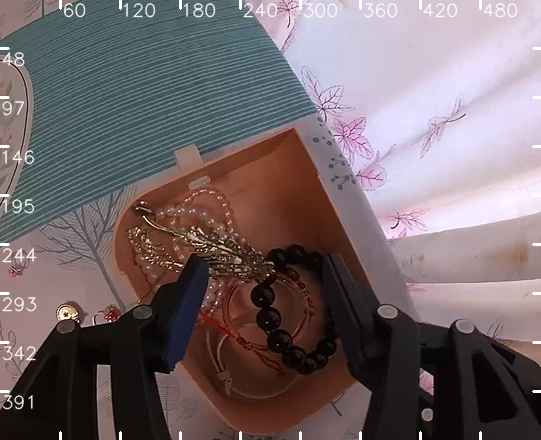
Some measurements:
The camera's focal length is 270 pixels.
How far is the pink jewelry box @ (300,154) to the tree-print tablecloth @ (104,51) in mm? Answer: 200 mm
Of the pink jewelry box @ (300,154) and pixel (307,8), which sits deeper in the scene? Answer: pixel (307,8)
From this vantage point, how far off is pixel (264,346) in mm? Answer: 192 mm
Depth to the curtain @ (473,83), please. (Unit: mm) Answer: 197 mm
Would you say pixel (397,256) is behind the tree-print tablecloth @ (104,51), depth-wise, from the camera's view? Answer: yes
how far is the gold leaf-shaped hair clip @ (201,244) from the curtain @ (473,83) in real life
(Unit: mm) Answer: 298 mm
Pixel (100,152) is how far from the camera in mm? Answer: 174 mm
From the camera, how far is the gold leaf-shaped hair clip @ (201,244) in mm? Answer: 182 mm
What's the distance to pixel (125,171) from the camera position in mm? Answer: 179 mm
